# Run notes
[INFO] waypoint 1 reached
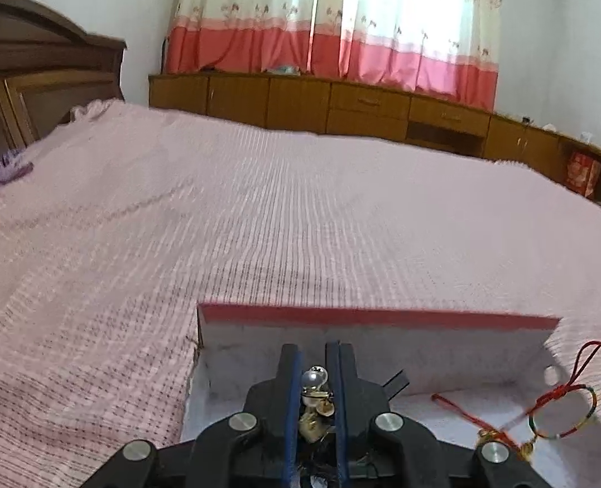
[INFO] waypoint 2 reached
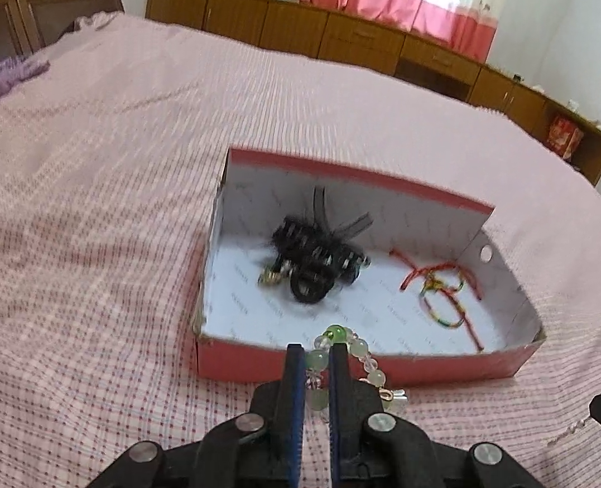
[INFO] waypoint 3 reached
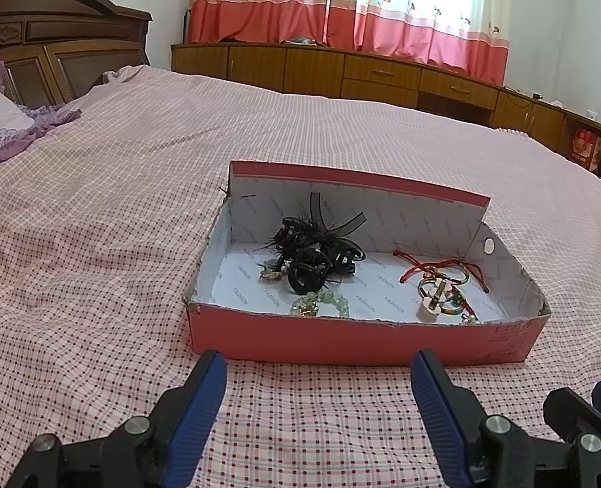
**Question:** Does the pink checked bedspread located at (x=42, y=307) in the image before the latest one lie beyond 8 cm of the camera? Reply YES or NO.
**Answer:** YES.

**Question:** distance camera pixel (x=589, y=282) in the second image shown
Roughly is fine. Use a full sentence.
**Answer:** As far as I can tell, pixel (x=589, y=282) in the second image shown is 39 cm from the camera.

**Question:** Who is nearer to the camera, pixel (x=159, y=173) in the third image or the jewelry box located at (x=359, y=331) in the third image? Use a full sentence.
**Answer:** Comparing pixel (x=159, y=173) in the third image and the jewelry box located at (x=359, y=331) in the third image, the smaller distance from the camera belongs to the jewelry box located at (x=359, y=331) in the third image.

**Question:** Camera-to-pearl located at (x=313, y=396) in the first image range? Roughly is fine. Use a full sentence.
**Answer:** From where the picture was taken, the pearl located at (x=313, y=396) in the first image is about 10 cm away.

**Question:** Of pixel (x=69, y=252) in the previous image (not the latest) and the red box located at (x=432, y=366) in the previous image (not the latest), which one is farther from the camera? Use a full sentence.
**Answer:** Given the red box located at (x=432, y=366) in the previous image (not the latest) and pixel (x=69, y=252) in the previous image (not the latest), the farther one from the lens is pixel (x=69, y=252) in the previous image (not the latest).

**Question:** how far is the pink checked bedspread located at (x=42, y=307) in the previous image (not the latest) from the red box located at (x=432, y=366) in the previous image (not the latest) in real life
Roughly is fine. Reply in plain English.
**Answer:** Straight-line distance, the red box located at (x=432, y=366) in the previous image (not the latest) to the pink checked bedspread located at (x=42, y=307) in the previous image (not the latest): 28 cm.

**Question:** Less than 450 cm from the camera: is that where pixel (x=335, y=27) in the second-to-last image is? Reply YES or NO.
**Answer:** YES.

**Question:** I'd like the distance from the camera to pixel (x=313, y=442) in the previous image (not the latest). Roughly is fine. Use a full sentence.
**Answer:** From the lens, pixel (x=313, y=442) in the previous image (not the latest) is about 18 cm away.

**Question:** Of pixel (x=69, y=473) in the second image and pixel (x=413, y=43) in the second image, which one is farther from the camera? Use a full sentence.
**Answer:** Of the pair pixel (x=413, y=43) in the second image and pixel (x=69, y=473) in the second image, the one farther out is pixel (x=413, y=43) in the second image.

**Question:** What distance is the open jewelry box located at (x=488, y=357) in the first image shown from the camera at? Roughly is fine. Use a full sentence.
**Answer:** The distance from the camera to the open jewelry box located at (x=488, y=357) in the first image shown is 23 cm.

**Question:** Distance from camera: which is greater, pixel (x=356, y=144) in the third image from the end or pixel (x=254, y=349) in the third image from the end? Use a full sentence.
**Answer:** Checking pixel (x=356, y=144) in the third image from the end against pixel (x=254, y=349) in the third image from the end, the farther from the camera turns out to be pixel (x=356, y=144) in the third image from the end.

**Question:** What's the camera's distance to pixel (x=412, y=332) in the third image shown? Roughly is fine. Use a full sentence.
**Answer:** Seen from the camera, pixel (x=412, y=332) in the third image shown lies at a depth of 20 cm.

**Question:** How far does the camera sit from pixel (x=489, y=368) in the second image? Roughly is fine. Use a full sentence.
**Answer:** The scene depth at pixel (x=489, y=368) in the second image is 22 cm.

